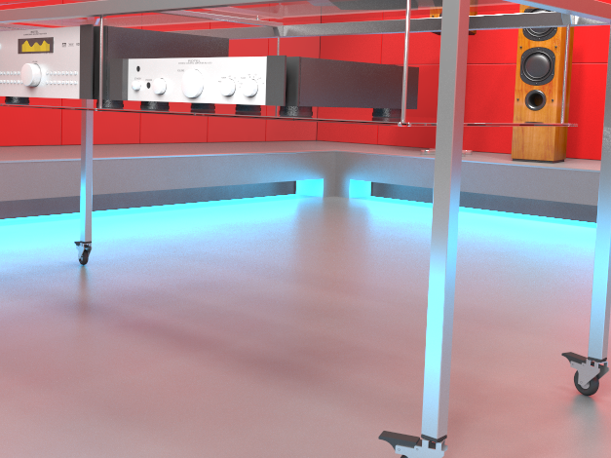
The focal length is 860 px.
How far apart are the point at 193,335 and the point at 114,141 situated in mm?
2862

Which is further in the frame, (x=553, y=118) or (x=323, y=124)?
(x=323, y=124)

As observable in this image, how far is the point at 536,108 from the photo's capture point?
4167 mm

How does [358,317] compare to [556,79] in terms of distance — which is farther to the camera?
[556,79]

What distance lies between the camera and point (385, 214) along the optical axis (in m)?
4.00

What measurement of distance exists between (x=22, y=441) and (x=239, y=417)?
334mm

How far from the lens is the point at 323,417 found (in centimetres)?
141

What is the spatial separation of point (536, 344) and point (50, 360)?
1.02m

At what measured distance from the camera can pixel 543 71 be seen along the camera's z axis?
4129 mm

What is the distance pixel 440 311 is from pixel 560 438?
0.40 metres

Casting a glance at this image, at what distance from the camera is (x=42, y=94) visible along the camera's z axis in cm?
175

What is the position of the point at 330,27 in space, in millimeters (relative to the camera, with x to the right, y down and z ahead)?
(55, -435, 1852)

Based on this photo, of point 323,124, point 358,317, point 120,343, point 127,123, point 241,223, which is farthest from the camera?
point 323,124

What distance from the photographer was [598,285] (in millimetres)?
1526

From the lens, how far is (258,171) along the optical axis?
13.9 ft

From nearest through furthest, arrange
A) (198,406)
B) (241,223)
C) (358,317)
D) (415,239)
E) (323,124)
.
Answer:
(198,406) < (358,317) < (415,239) < (241,223) < (323,124)

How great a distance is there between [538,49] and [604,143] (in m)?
2.79

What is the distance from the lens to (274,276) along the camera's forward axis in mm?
2509

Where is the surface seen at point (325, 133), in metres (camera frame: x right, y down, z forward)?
(0.13, -0.63, 5.72)

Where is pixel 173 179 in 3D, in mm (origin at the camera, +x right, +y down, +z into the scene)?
(-586, -219, 3818)

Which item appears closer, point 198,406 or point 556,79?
point 198,406

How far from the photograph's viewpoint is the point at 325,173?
4630 millimetres

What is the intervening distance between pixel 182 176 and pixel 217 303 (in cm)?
179
